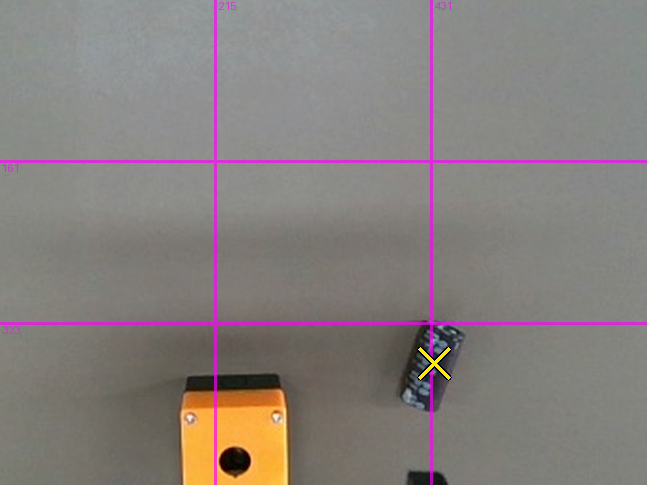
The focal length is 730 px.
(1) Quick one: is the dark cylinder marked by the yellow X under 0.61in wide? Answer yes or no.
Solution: no
